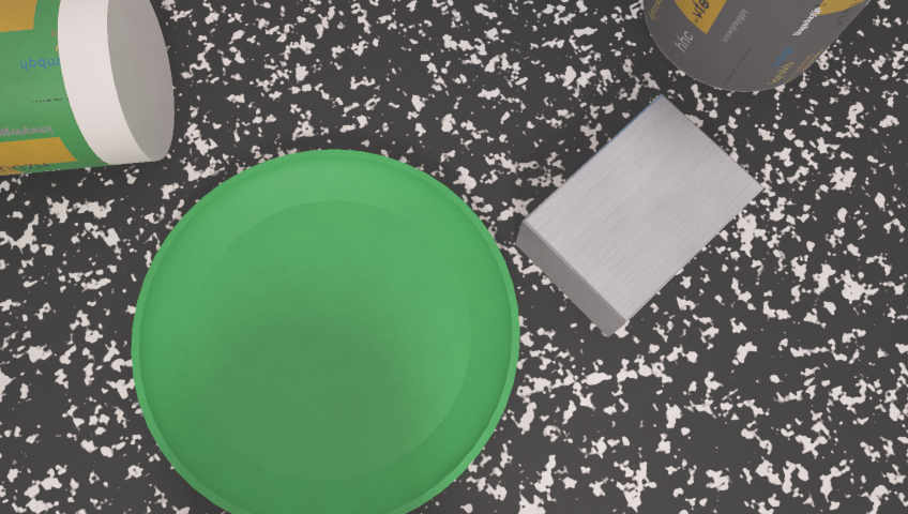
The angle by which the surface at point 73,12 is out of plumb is 81°.
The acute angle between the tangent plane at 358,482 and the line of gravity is 67°.
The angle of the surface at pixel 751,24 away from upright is 0°.
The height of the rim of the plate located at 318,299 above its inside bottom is 9 mm.
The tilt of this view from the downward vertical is 15°.
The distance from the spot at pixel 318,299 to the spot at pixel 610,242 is 104 mm.
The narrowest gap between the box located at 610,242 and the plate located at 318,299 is 8 mm.
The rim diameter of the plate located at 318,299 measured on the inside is 127 mm.
